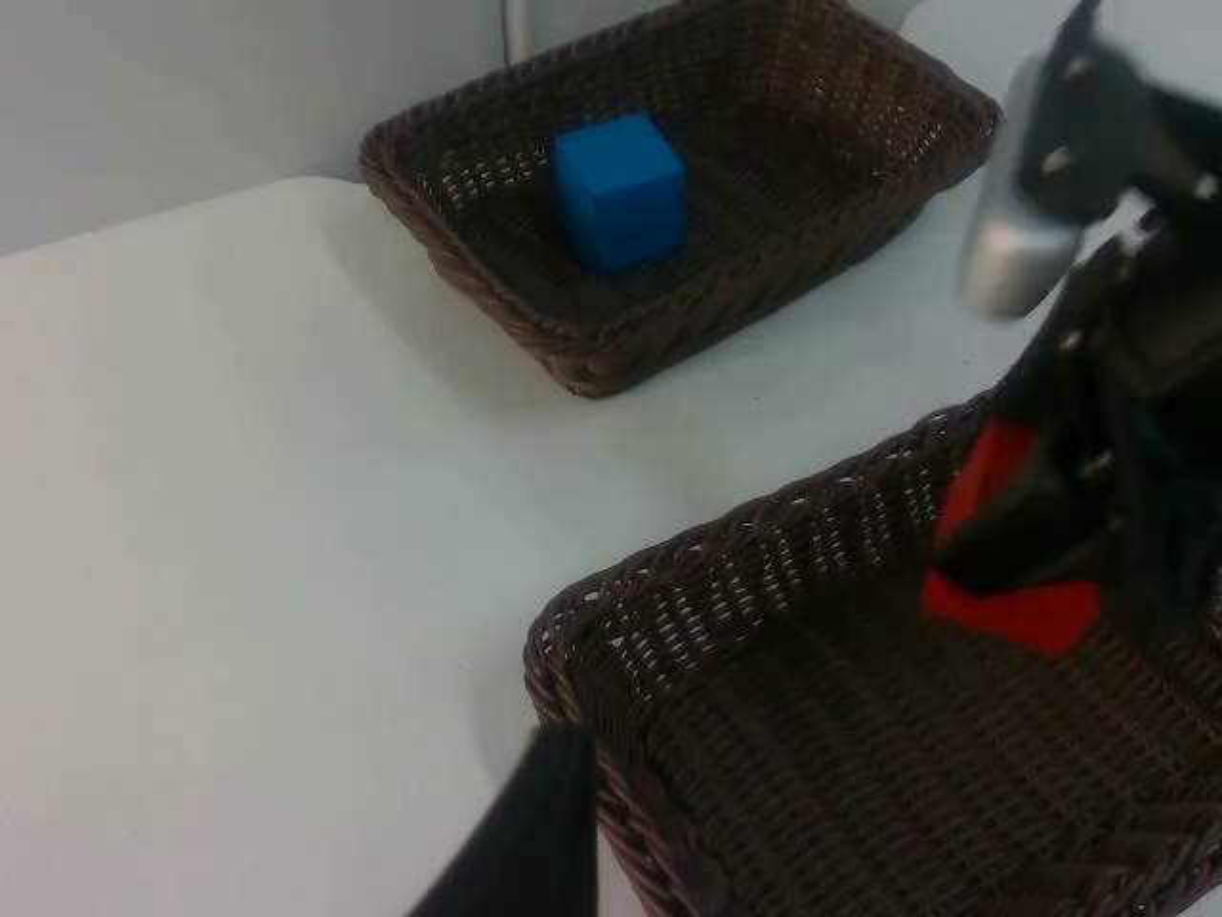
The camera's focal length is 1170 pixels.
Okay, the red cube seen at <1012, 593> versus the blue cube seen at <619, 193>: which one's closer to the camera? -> Should be the red cube.
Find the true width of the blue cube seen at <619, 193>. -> Something like 2.6 inches.
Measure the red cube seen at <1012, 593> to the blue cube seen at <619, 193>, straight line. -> Around 11.2 inches.
